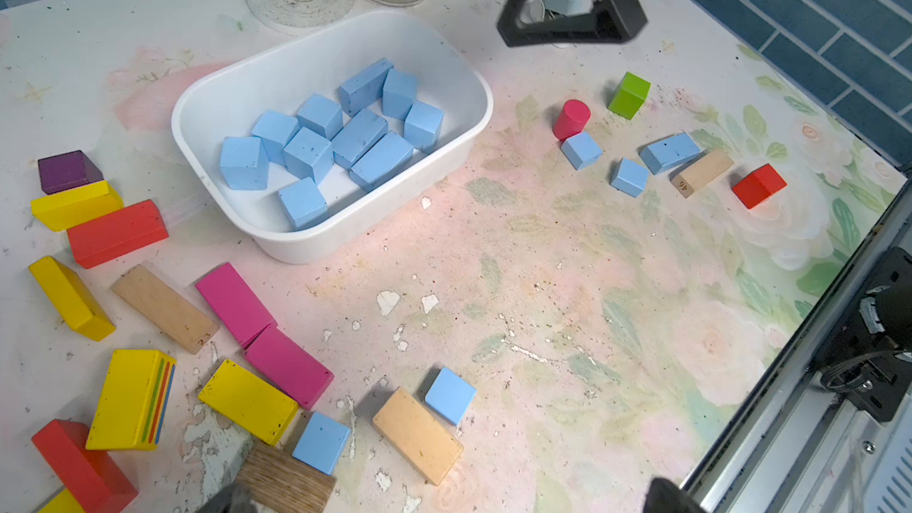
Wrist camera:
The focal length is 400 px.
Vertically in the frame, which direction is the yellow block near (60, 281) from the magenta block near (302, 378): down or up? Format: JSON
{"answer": "up"}
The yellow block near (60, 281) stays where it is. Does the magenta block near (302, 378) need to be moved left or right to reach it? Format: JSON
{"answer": "left"}
